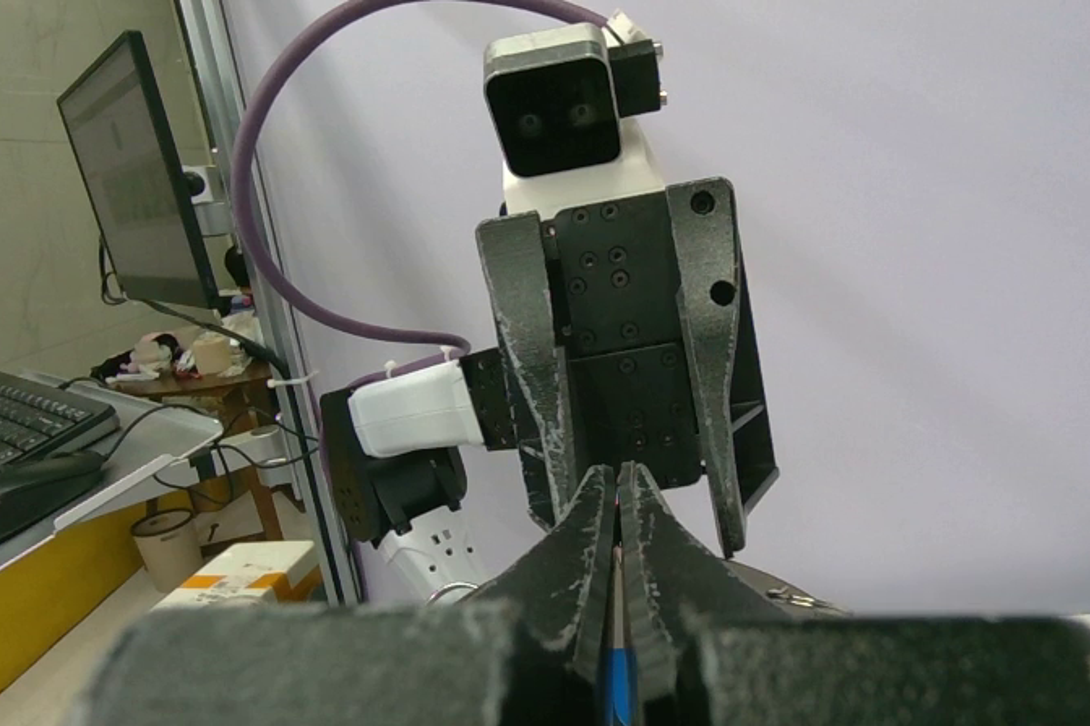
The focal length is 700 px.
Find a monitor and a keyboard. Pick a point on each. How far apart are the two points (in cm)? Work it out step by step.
Monitor: at (111, 106), depth ≈ 61.3 cm
Keyboard: at (10, 420), depth ≈ 59.0 cm
Gap across the image ≈ 28.6 cm
Depth gap = 61.3 - 59.0 = 2.3 cm
Total distance = sqrt(gap across the image^2 + depth gap^2) = sqrt(28.6^2 + 2.3^2) = 28.7 cm
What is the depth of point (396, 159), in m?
0.695
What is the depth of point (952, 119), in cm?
70.3
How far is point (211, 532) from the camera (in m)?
2.764
